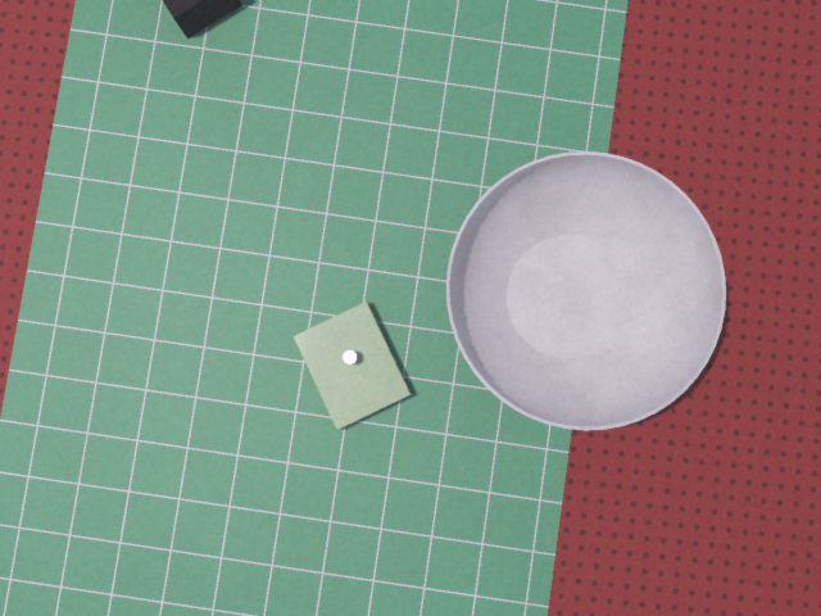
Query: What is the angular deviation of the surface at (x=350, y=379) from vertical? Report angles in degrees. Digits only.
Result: 90
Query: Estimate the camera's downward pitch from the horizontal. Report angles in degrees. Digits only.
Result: 86
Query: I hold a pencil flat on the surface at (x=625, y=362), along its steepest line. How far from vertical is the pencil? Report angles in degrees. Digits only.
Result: 52
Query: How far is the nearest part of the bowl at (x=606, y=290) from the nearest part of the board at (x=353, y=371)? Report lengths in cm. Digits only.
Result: 4
